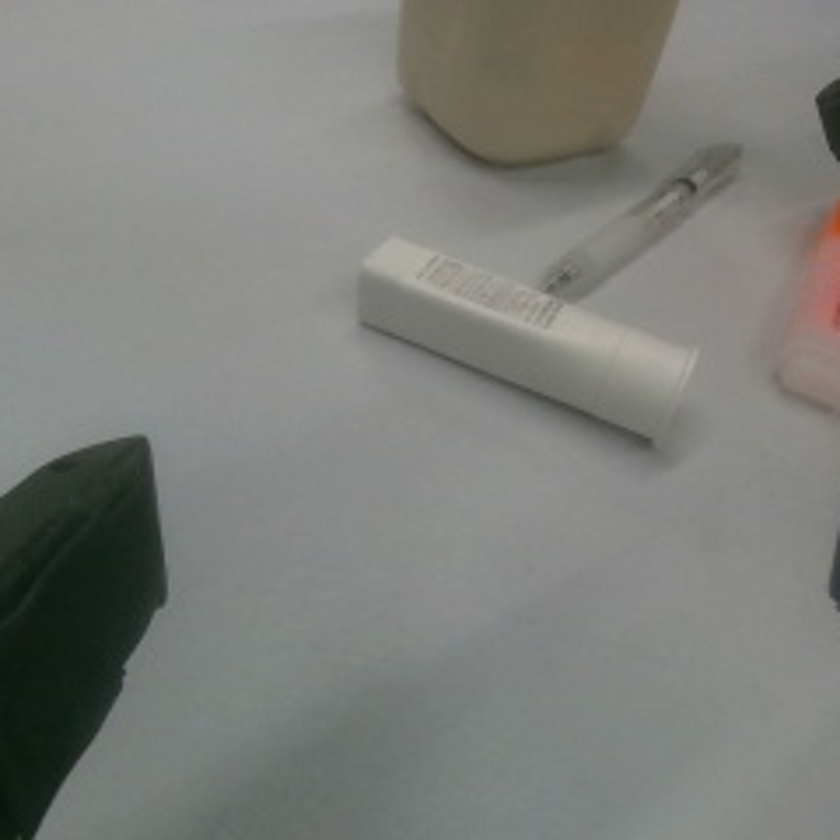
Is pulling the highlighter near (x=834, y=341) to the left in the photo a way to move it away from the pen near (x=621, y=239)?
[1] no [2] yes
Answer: 1
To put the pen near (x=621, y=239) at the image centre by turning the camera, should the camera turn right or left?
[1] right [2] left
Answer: 1
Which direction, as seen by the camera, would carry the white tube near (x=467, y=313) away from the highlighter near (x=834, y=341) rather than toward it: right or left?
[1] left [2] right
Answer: 1
